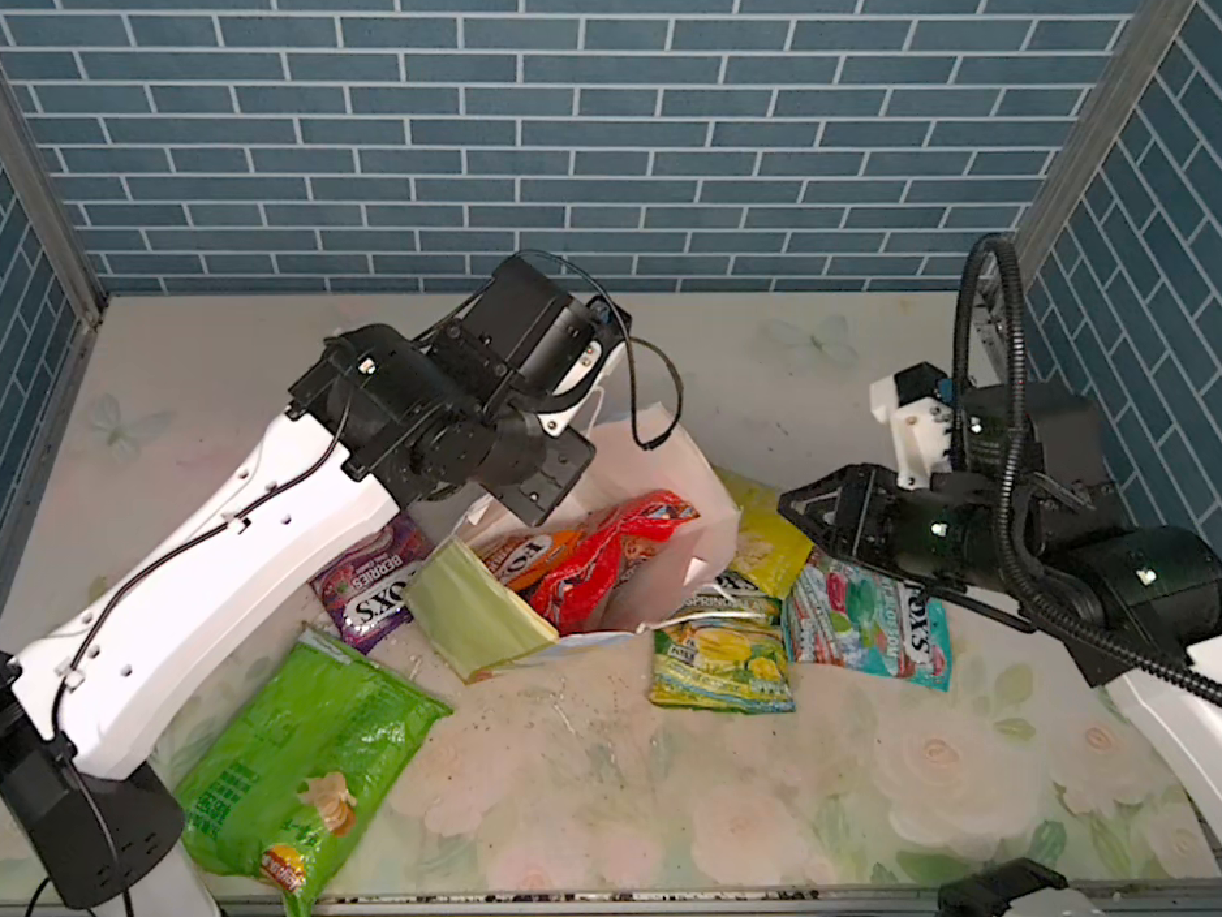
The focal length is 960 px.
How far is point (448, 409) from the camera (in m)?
0.459
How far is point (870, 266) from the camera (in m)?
1.239
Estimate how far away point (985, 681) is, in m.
0.917
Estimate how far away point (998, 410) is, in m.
0.541
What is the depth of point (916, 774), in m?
0.864
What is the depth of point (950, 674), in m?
0.919
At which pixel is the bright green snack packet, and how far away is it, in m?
(308, 766), 0.825 m
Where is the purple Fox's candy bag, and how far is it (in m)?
(366, 593), 0.943 m
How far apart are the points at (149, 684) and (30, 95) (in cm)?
85.1
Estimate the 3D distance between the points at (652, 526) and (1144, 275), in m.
0.627
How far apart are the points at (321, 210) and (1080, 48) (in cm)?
85.8
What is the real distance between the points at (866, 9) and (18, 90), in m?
0.897
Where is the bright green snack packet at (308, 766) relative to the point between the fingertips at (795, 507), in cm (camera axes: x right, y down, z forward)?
-39.1, 23.6, 9.6
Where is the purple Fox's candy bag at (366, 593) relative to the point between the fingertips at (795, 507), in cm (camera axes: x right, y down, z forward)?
-35.8, 11.2, 21.4
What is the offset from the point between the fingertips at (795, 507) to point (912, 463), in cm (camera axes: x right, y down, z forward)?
5.6, -4.0, -8.0
